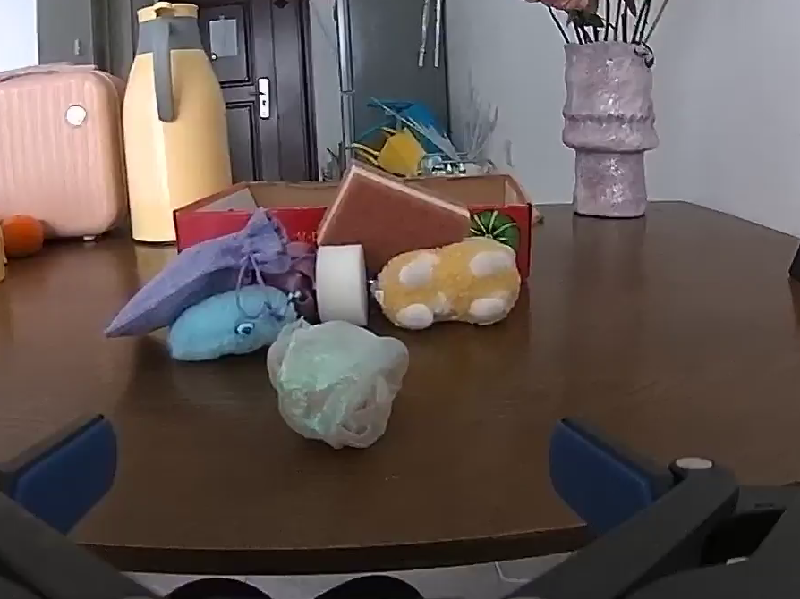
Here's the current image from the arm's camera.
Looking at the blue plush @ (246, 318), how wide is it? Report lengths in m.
approximately 0.041 metres

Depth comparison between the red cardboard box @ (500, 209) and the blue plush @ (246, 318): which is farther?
the red cardboard box

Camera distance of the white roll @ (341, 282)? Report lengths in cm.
approximately 46.2 centimetres

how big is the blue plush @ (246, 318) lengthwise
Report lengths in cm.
approximately 8.7 centimetres

